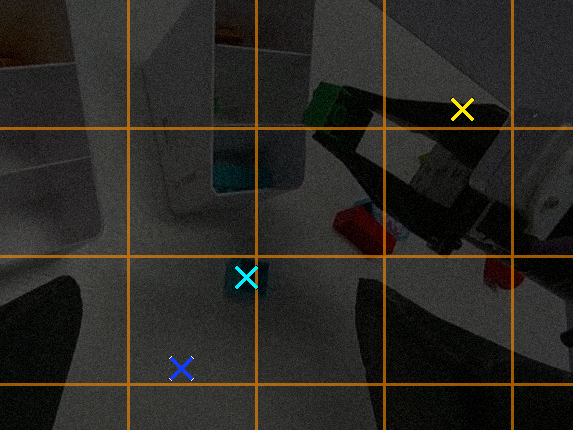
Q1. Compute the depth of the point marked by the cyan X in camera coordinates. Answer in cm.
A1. About 43.3 cm

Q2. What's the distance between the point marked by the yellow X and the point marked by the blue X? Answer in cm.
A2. About 28.0 cm

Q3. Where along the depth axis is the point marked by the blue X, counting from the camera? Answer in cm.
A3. About 39.6 cm

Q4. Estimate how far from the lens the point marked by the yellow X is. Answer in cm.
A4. About 29.5 cm

